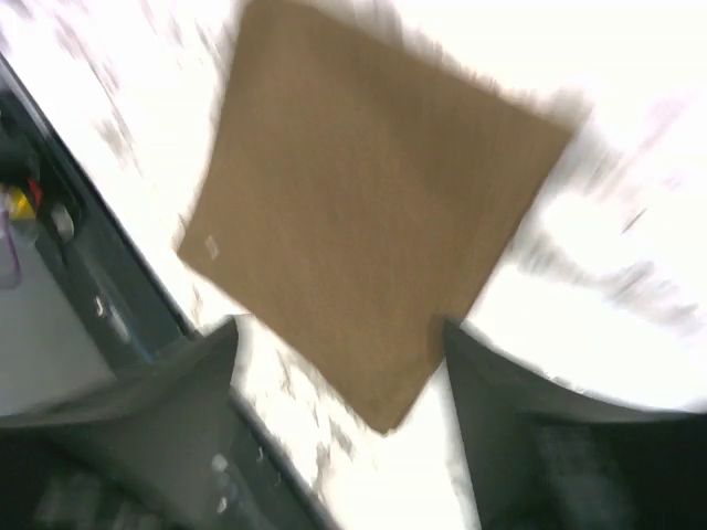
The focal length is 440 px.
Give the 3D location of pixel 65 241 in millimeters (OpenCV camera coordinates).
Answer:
(-323, -29, 477)

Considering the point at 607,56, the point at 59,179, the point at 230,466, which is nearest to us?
the point at 607,56

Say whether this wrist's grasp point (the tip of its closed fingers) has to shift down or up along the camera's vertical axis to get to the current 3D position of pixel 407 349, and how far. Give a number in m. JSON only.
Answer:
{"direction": "down", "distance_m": 0.037}

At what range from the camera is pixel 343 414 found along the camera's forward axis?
338mm

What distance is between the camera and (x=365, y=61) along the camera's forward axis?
0.284 m

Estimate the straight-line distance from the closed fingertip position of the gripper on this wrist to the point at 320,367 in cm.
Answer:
20.0

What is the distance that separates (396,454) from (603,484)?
292 mm

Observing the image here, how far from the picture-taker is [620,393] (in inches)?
9.60

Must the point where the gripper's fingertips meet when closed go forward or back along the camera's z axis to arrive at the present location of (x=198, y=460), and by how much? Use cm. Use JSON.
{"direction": "back", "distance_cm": 4.9}

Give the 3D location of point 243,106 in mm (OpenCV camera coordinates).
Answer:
(-88, -125, 336)

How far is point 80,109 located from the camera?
43.7 centimetres

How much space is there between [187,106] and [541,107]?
0.923 ft

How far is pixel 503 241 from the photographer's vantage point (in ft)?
0.857

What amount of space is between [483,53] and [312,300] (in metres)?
0.201

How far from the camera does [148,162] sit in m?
0.400

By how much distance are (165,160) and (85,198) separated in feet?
0.439

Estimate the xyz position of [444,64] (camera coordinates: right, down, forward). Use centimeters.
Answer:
(5.3, -12.3, 26.1)

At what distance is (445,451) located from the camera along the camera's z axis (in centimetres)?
30.1

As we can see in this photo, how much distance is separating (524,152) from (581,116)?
0.034 metres

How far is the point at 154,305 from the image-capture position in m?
0.427

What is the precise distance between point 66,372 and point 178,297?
23.7 centimetres

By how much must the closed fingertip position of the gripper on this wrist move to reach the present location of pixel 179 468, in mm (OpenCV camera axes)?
(-31, 22, -59)

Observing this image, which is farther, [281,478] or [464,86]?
[281,478]

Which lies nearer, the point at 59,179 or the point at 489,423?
the point at 489,423

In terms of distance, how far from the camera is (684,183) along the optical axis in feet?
0.707

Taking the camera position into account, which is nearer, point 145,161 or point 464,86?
point 464,86

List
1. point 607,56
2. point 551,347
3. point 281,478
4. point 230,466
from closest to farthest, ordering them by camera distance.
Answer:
point 607,56, point 551,347, point 281,478, point 230,466
